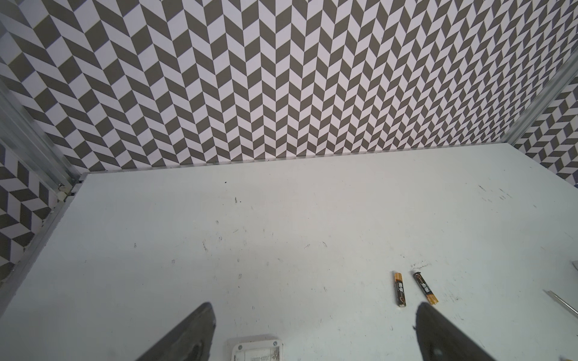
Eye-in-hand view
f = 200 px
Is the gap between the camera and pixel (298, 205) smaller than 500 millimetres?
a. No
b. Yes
b
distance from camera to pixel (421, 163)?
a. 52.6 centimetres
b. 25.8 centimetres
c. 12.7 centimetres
a
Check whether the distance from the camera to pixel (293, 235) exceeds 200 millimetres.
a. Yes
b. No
a
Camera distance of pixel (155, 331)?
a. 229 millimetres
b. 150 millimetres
a
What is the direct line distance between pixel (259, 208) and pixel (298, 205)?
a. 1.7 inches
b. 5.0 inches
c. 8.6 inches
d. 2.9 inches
d
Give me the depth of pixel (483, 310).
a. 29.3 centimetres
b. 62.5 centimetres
a
